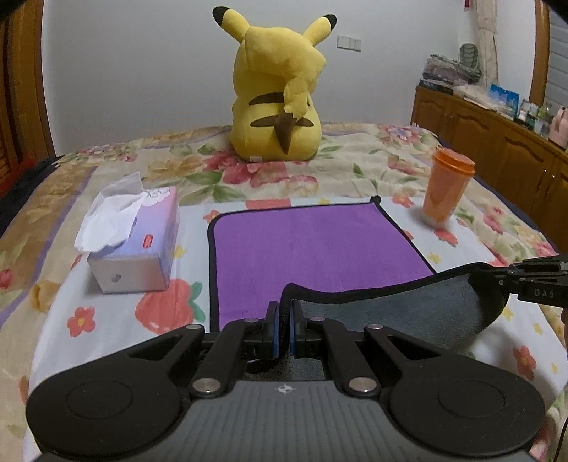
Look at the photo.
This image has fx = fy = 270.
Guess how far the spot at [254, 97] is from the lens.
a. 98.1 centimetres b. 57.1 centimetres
b

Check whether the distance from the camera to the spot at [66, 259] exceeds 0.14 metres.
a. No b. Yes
b

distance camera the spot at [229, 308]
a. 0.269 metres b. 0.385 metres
a

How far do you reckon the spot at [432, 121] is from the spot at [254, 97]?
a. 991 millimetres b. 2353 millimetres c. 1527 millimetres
c

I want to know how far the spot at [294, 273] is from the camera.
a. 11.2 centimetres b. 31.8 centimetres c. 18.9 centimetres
b

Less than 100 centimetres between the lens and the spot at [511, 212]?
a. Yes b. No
a

